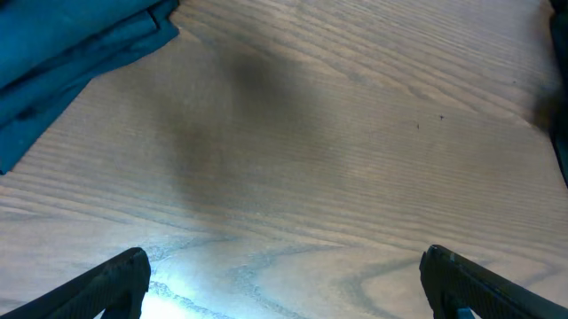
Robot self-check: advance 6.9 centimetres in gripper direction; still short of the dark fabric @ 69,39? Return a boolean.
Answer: true
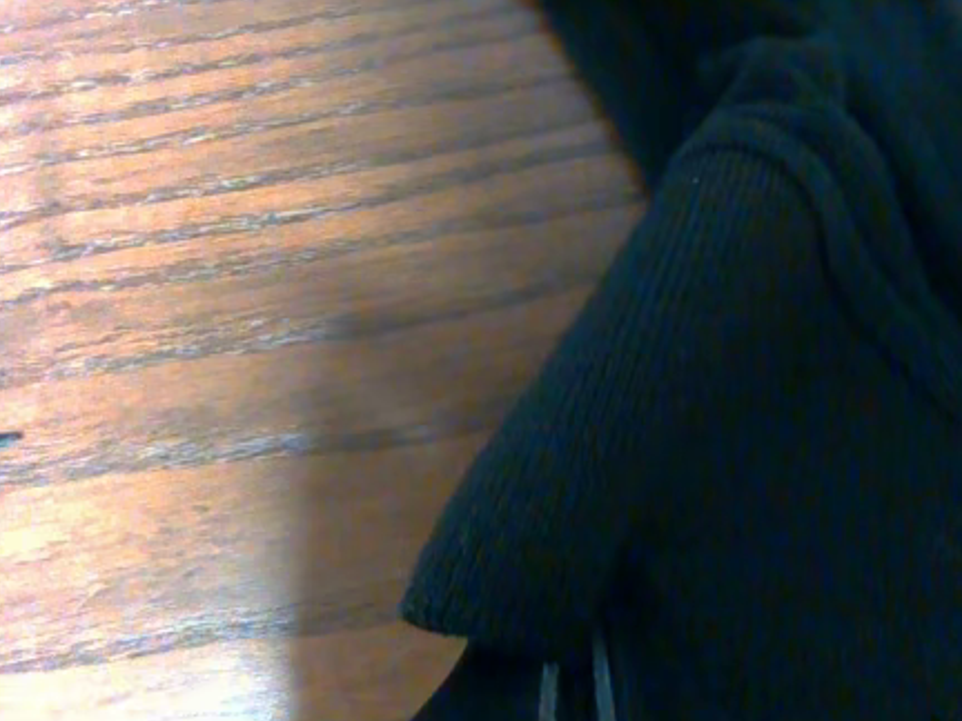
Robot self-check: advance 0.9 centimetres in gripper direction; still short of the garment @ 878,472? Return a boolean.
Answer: true
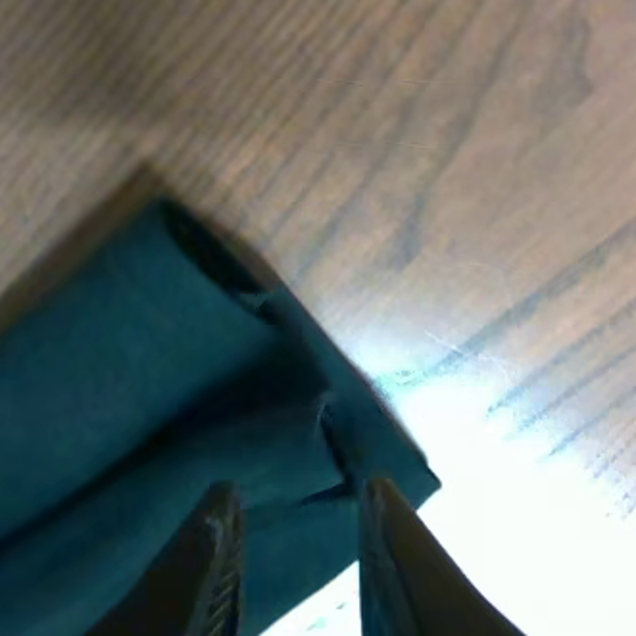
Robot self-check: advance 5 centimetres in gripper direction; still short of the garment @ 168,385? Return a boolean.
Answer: true
